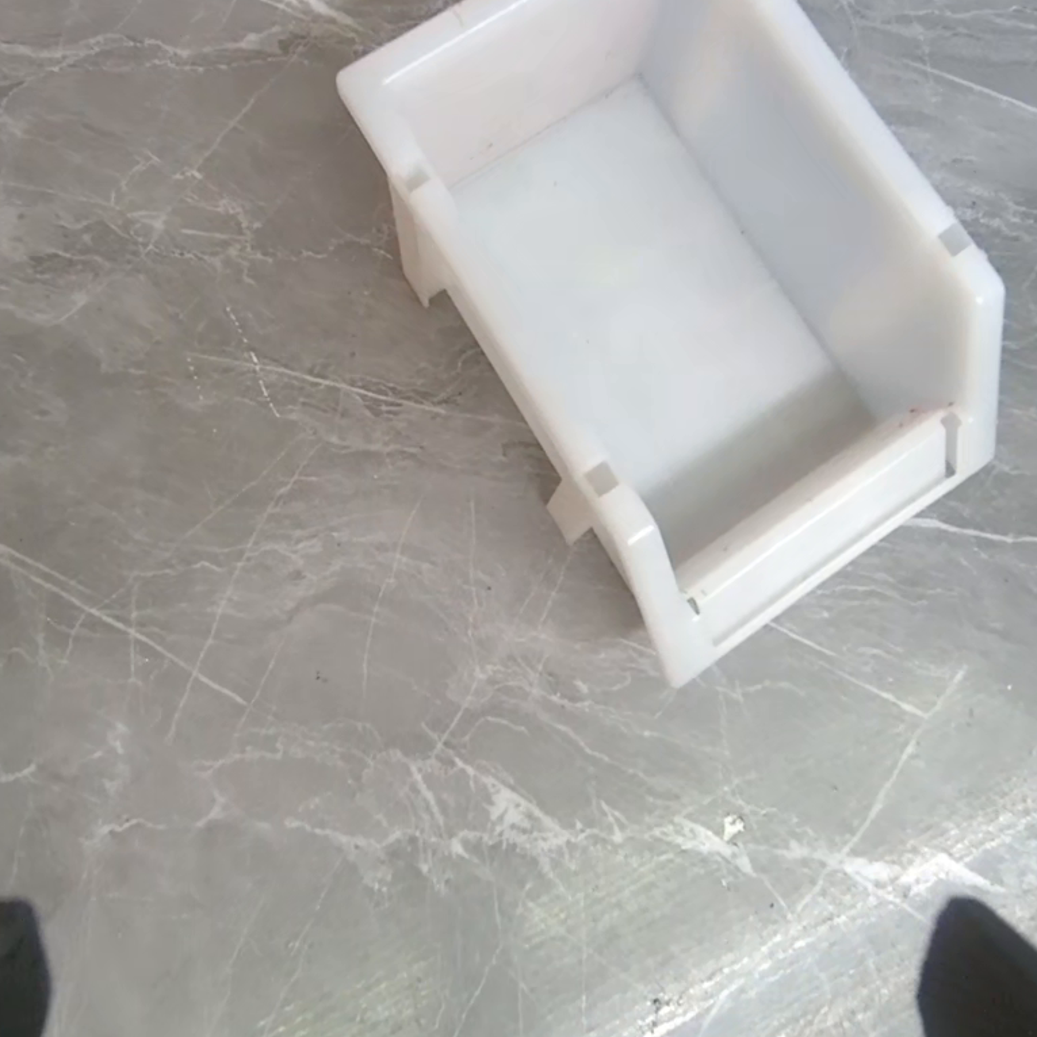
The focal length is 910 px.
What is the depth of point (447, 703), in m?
0.290
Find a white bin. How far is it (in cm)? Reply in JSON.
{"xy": [727, 295], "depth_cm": 31.7}
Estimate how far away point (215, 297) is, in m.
0.315
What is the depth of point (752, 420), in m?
0.309
